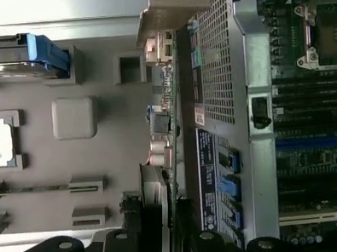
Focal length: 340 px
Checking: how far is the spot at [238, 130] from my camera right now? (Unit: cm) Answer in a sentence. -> The spot at [238, 130] is at a depth of 23.6 centimeters.
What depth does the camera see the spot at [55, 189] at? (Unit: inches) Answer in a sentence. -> The distance between the lens and the spot at [55, 189] is 13.9 inches.
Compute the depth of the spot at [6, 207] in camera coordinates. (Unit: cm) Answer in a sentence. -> In camera coordinates, the spot at [6, 207] has a depth of 35.4 centimeters.
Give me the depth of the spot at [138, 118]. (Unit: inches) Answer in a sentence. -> Along the camera's viewing axis, the spot at [138, 118] is 14.5 inches out.
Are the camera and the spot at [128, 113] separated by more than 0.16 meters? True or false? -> True.
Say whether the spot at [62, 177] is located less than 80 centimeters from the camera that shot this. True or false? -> True.
